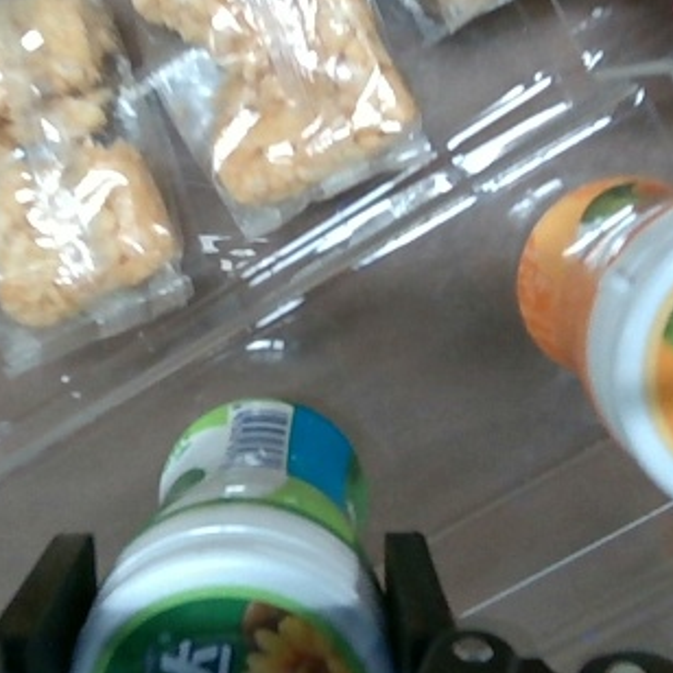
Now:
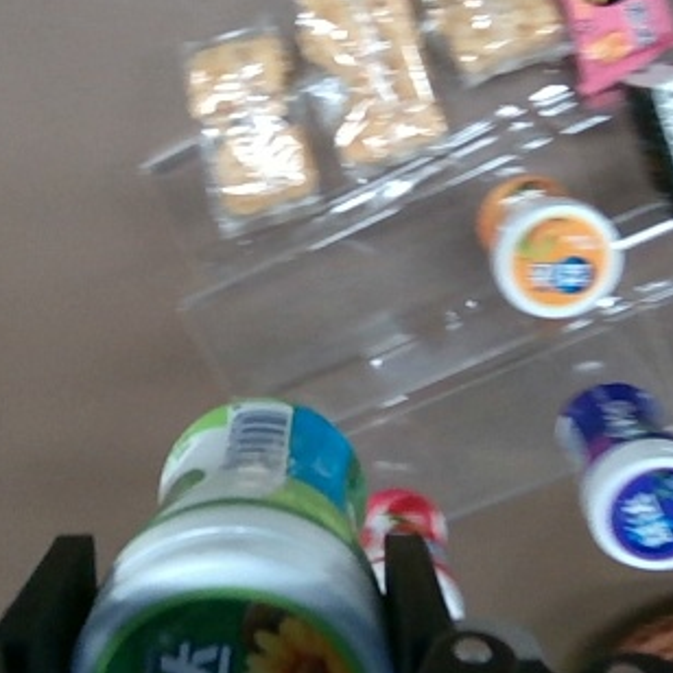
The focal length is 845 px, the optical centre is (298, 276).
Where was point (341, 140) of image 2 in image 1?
[222, 160]
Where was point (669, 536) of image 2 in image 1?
out of view
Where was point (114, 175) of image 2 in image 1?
out of view
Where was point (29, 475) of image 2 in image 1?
out of view
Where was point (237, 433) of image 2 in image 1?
moved
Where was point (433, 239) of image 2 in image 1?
[419, 335]
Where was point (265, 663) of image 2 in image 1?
moved
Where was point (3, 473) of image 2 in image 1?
out of view
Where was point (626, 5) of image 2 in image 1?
out of view
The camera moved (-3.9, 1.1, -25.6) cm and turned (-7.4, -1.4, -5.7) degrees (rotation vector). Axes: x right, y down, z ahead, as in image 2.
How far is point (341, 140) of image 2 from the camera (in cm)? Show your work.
Same point in image 1: (222, 160)
Lens distortion: small
Without the rotation = (222, 160) rotated by (7.4, 1.4, 5.7) degrees = (259, 40)
Disparity in y = 40 - 140 = -100 px
Pixels from centre = 40 - 276 = -236 px
Depth = (focal length * move down - pixels from centre * move ahead) / disparity = (845 * 1.1 - (-236) * (-25.6)) / (-100) = (929.5 - 6041.6) / (-100) = -5112.1 / (-100) = 51.1 cm
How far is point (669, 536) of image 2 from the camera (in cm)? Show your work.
Same point in image 1: out of view, so can't triangulate
Depth ≈ 35.5 cm
